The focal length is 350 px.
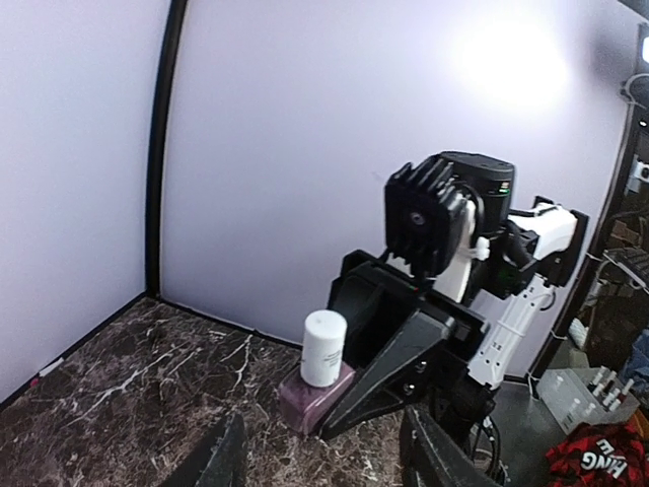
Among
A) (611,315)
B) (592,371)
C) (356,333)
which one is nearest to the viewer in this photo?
(356,333)

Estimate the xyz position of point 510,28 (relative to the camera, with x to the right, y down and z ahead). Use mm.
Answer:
(374, -416, 510)

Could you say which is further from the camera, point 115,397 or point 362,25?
point 362,25

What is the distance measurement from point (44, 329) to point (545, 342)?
1.087 metres

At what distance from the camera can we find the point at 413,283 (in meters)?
0.201

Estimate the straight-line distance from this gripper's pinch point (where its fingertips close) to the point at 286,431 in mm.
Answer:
510

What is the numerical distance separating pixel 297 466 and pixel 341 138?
588 mm

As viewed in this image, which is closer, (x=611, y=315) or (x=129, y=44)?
(x=129, y=44)

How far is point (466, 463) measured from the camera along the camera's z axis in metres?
0.059

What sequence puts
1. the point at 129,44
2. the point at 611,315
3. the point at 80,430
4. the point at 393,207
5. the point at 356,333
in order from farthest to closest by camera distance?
the point at 611,315 > the point at 129,44 > the point at 80,430 > the point at 356,333 > the point at 393,207

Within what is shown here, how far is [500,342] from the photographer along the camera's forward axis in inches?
19.11

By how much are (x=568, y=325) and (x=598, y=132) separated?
1.420 feet

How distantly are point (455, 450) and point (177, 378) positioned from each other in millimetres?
629

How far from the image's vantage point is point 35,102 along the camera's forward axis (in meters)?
0.397

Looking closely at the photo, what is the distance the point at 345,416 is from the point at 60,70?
637 mm

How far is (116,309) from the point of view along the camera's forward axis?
73.8cm

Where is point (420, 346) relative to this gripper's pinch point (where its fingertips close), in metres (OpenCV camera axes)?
(0.050, -0.003, 0.073)

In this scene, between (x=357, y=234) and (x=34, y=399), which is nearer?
(x=34, y=399)

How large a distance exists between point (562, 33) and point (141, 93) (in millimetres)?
891

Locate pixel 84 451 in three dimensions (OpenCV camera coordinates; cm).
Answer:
(-35.0, 31.2, 38.0)

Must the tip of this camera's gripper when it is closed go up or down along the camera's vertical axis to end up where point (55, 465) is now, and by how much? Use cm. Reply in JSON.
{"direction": "down", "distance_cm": 26.9}

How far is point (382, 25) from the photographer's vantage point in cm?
56.9

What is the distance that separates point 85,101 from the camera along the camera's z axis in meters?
0.504

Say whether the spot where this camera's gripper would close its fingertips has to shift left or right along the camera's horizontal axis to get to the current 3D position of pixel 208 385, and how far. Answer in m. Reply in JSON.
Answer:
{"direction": "left", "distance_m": 0.202}

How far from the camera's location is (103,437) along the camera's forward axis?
417 mm

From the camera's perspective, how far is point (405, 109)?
61.3cm

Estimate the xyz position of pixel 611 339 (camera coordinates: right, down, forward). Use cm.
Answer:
(128.0, 40.8, 109.0)
